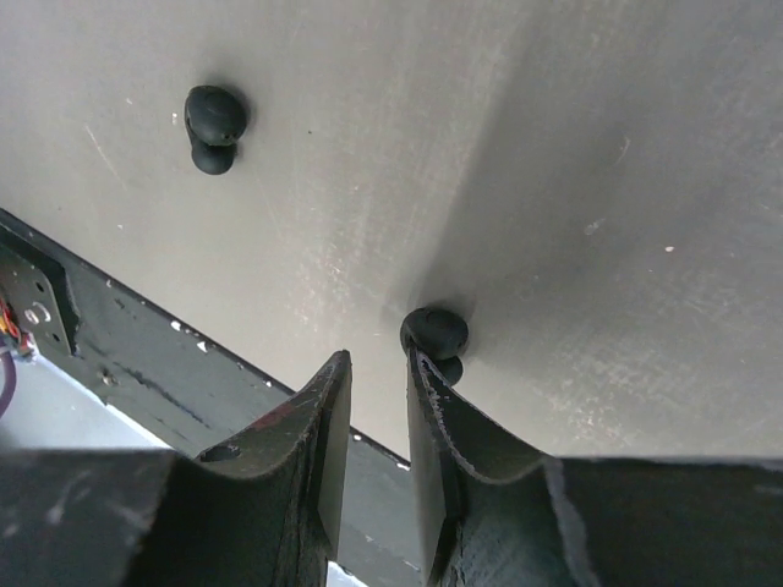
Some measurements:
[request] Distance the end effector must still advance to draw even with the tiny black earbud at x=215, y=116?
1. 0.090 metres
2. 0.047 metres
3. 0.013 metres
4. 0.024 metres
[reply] 2
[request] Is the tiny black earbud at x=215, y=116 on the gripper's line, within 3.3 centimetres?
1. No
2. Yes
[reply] 1
